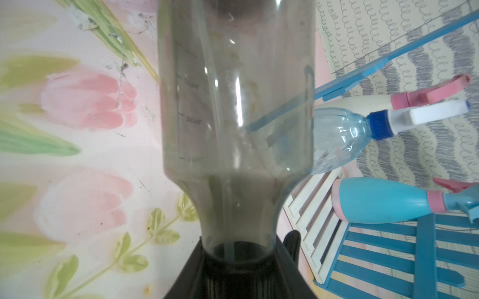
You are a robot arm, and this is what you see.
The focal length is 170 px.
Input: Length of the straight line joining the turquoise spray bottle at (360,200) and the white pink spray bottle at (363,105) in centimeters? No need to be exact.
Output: around 16 centimetres
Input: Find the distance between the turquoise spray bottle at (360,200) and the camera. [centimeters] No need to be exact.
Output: around 31 centimetres
